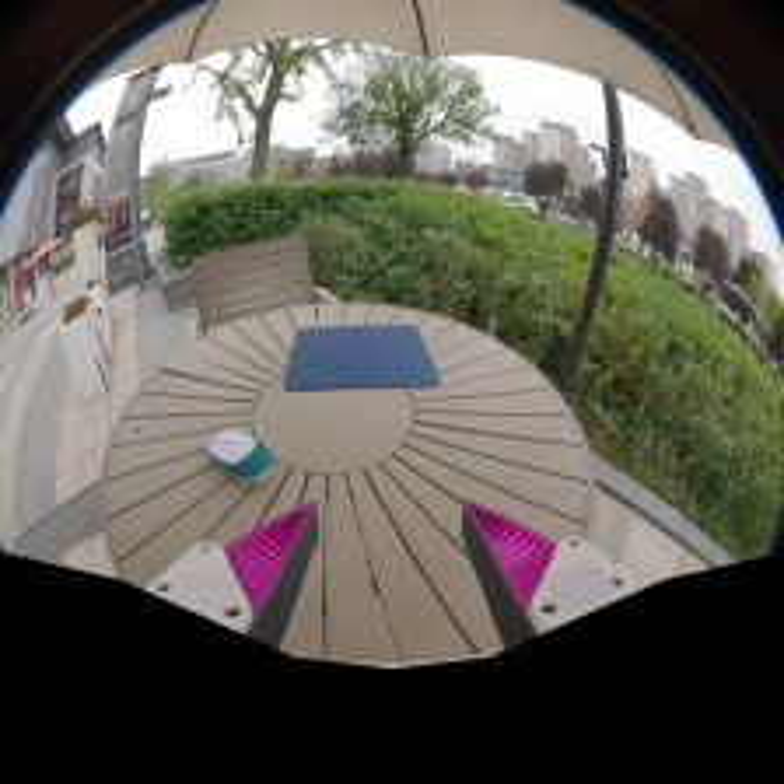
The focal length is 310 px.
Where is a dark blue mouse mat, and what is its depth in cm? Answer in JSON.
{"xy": [362, 358], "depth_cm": 53.7}
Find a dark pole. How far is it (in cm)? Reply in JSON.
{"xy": [600, 264], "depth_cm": 63.4}
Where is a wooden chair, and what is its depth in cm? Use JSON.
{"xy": [253, 274], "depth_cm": 99.5}
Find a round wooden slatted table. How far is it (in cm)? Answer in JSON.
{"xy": [421, 456], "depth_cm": 37.6}
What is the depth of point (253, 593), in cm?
7.4
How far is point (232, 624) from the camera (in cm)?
5.4
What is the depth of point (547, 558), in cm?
8.9
